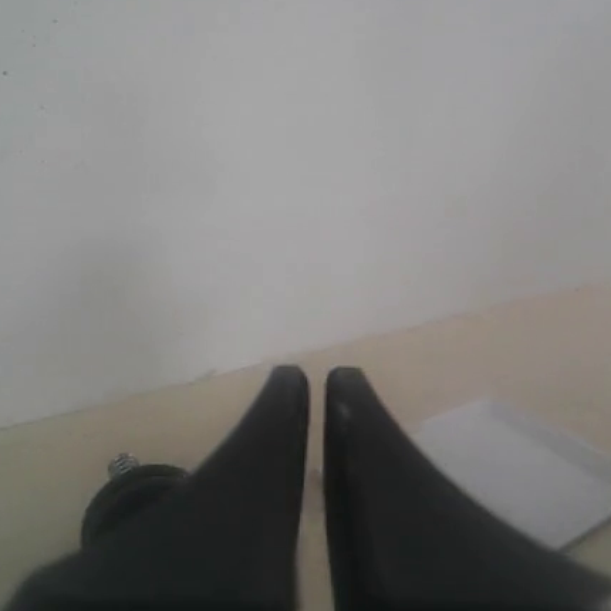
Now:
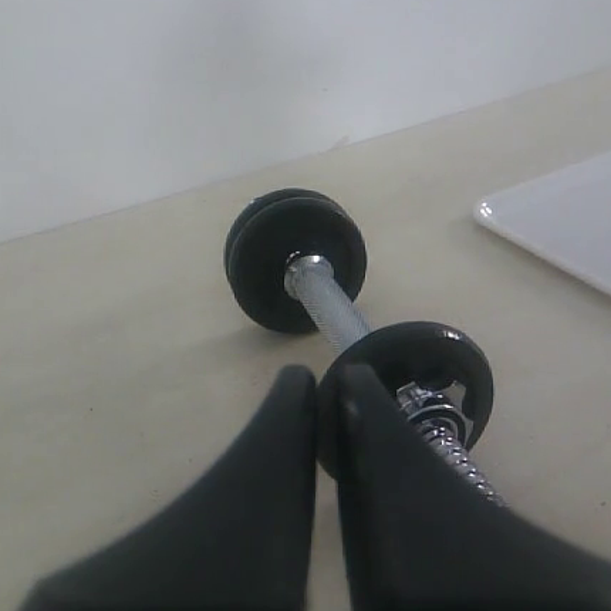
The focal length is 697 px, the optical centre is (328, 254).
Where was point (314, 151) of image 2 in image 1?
[183, 379]
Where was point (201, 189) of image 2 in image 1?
[67, 417]
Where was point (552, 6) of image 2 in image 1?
[400, 264]
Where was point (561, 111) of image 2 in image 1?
[406, 356]
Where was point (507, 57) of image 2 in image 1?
[363, 303]
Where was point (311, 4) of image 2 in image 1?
[193, 257]
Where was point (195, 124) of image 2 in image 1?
[70, 355]
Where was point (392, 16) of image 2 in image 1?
[264, 268]
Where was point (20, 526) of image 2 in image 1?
out of view
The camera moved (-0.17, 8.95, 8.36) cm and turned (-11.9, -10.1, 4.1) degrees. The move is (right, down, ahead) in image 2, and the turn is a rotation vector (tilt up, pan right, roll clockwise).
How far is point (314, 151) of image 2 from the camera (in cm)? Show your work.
Match in image 1: (183, 379)
Lens distortion: small
Corrected for the turn = (183, 379) rotated by (11.9, 10.1, -4.1) degrees = (313, 237)
Disparity in y = 237 − 151 = 86 px
Pixels from centre = 237 − 254 = -17 px
Depth = (focal length × move down − pixels from centre × move ahead) / disparity = (697 × 8.95 − (-17) × 8.36) / 86 = (6238.15 − (-142.12)) / 86 = 6380.27 / 86 = 74.2 cm
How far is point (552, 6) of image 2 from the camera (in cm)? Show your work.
Match in image 1: (400, 264)
Lens distortion: small
Corrected for the turn = (400, 264) rotated by (11.9, 10.1, -4.1) degrees = (526, 105)
Disparity in y = 105 − 6 = 99 px
Pixels from centre = 105 − 254 = -149 px
Depth = (focal length × move down − pixels from centre × move ahead) / disparity = (697 × 8.95 − (-149) × 8.36) / 99 = (6238.15 − (-1245.64)) / 99 = 7483.79 / 99 = 75.6 cm
